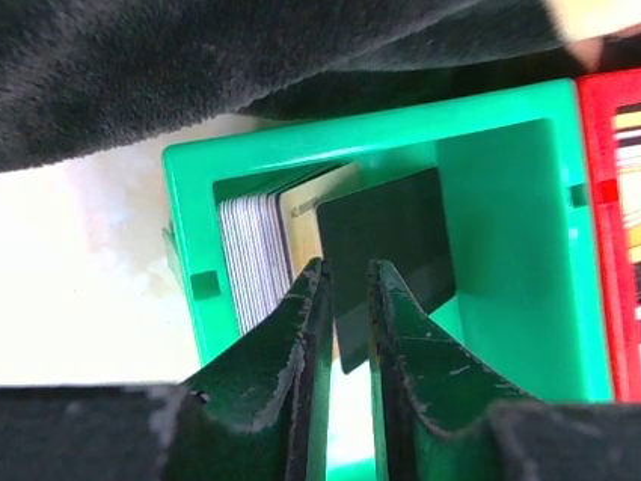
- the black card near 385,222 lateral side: Right
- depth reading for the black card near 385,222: 9 in
